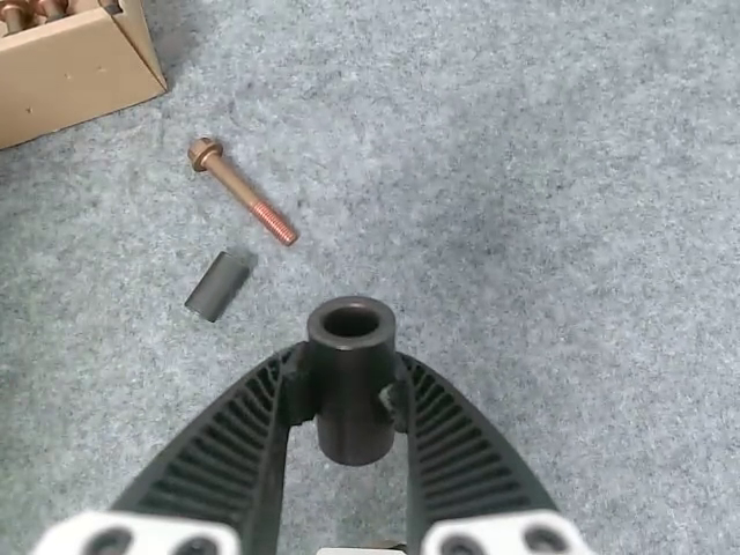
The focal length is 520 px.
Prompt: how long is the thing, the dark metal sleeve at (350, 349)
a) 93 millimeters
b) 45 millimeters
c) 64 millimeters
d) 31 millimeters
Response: b

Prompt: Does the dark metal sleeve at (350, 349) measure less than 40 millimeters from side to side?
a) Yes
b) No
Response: a

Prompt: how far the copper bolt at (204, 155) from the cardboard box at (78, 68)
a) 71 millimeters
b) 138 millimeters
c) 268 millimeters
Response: a

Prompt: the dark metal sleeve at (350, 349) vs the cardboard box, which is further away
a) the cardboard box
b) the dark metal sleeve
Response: a

